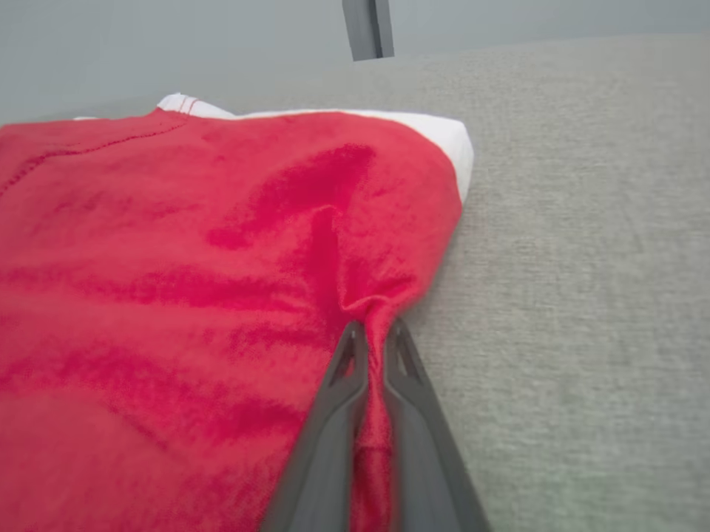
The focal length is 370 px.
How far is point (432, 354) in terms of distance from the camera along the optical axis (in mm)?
103

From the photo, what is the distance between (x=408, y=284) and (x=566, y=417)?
0.051 m

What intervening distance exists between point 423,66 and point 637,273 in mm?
201

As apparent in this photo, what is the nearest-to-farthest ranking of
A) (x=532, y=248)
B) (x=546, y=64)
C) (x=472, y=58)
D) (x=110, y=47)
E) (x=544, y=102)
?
(x=532, y=248) < (x=544, y=102) < (x=546, y=64) < (x=472, y=58) < (x=110, y=47)

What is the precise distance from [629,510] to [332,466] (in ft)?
0.220

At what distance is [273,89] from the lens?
10.65 inches

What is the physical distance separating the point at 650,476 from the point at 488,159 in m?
0.125

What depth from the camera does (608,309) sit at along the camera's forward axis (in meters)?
0.101

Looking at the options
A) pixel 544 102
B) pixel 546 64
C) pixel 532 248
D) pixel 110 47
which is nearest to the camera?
pixel 532 248

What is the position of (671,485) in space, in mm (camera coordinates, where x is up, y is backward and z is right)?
(-48, -72, 70)

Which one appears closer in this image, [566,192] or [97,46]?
[566,192]

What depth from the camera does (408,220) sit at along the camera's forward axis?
0.103 m

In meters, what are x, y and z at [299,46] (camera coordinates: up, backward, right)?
(0.343, -0.600, -0.087)

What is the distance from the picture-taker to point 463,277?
0.385ft

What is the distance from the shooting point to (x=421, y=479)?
0.055 metres

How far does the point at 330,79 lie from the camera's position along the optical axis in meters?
0.264

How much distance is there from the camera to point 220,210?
0.128 m

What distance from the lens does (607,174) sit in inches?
5.40

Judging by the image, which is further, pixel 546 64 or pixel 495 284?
pixel 546 64

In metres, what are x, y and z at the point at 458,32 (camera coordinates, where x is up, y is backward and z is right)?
(0.333, -0.537, 0.147)

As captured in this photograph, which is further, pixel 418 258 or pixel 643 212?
pixel 643 212

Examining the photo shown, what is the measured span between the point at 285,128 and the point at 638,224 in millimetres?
126

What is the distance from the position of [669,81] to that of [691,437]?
0.607 feet
